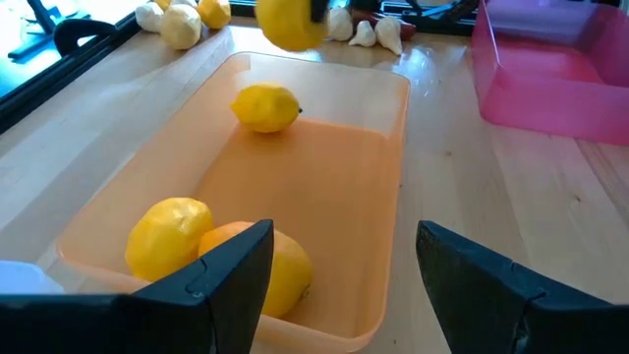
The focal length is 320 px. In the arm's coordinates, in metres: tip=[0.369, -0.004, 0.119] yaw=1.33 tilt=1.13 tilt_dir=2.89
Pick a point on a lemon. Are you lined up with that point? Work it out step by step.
Lemon: at (167, 232)
Where the gripper would land if lowered vertically: (329, 352)
Error right in the picture ≈ -0.102 m
Error up in the picture ≈ 0.052 m
Picture right, in the arm's axes = (cos(yaw), sin(yaw)) = (cos(1.33), sin(1.33)) = (0.238, 0.971)
Picture up, in the arm's axes = (-sin(yaw), cos(yaw)) = (-0.971, 0.238)
Move = error right * picture right + error up * picture up = -0.102 * (0.238, 0.971) + 0.052 * (-0.971, 0.238) = (-0.075, -0.087) m
Target = tip + move = (0.369, -0.004) + (-0.075, -0.087) = (0.294, -0.091) m
Length of the move = sqrt((-0.075)^2 + (-0.087)^2) = 0.115 m
Lined up (within 0.02 m)? 0.115 >= 0.02, so no
